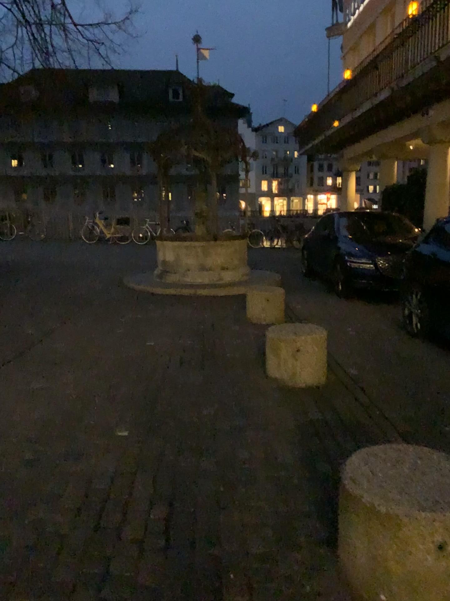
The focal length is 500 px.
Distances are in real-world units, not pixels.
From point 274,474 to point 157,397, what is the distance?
128cm

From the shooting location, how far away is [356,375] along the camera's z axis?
4098 millimetres

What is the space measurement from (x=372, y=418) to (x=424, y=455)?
1.43 metres

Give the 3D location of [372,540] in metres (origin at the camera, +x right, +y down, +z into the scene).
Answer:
(0.48, 0.79, 1.59)

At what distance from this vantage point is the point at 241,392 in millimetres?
3684

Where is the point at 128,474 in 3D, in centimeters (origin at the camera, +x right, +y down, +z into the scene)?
(-48, 90, 249)

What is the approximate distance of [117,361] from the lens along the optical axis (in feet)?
14.3

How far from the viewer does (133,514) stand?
216 centimetres

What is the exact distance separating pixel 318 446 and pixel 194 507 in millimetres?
893

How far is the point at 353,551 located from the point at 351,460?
11.7 inches

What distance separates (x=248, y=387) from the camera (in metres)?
3.79

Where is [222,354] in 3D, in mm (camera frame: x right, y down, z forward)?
(-13, 562, 4617)

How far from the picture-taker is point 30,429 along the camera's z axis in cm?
300

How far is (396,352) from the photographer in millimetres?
4777

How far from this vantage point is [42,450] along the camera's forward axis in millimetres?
2729

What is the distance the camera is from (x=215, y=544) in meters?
1.97

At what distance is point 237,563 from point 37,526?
2.80ft
